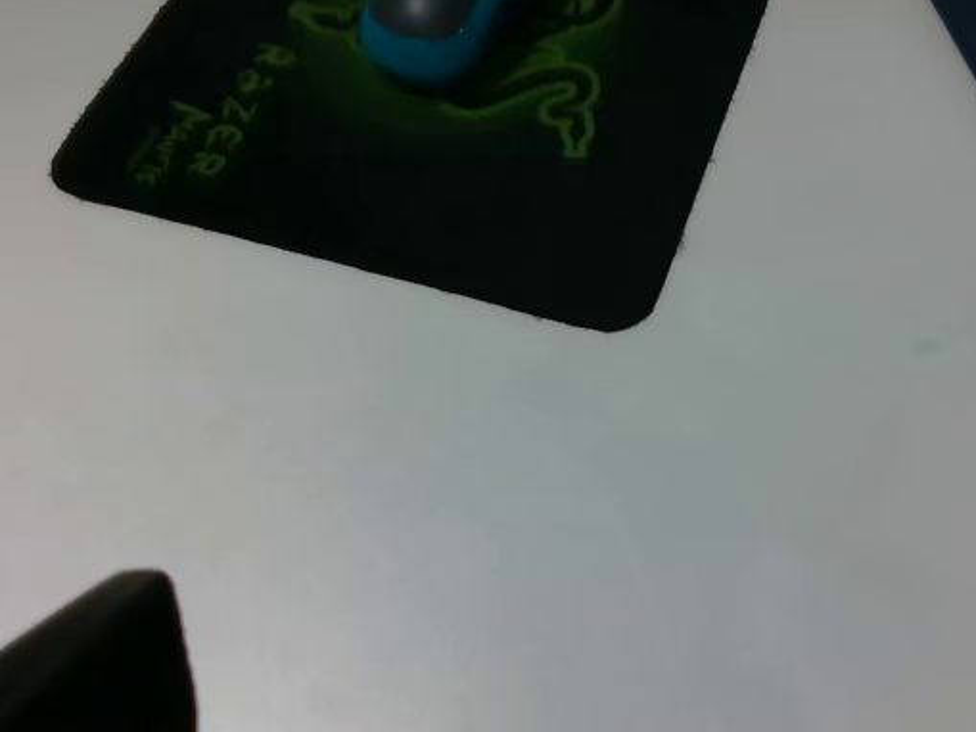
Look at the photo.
[request] What's the left-right, up-down, front-back correction to get the jaws on the mouse?
[reply] left 73 millimeters, up 24 millimeters, forward 364 millimeters
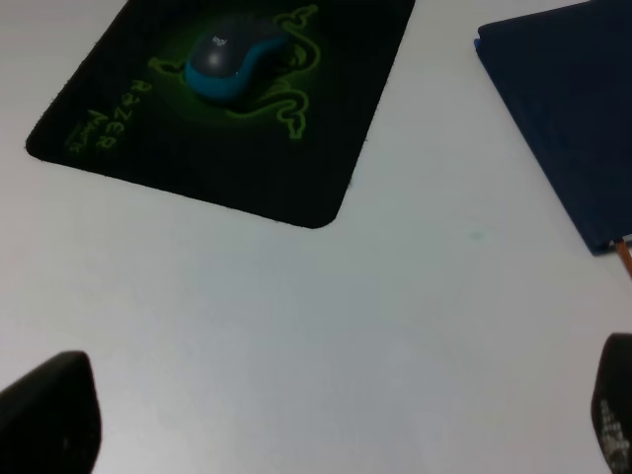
[request] What's the left-right, up-down, front-back correction to get the jaws on the navy notebook?
[reply] right 179 millimeters, up 19 millimeters, forward 373 millimeters
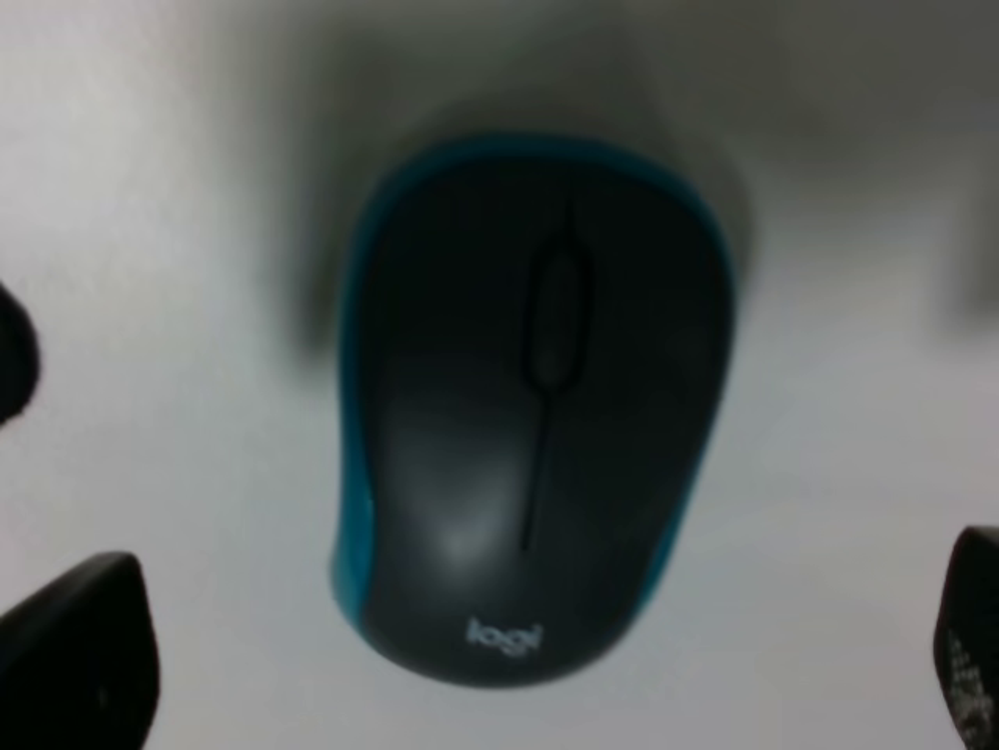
[request] What's the left-right, up-down, front-back correction to get the jaws on the mouse at (539, 303)?
[reply] right 1 millimeter, up 37 millimeters, forward 17 millimeters
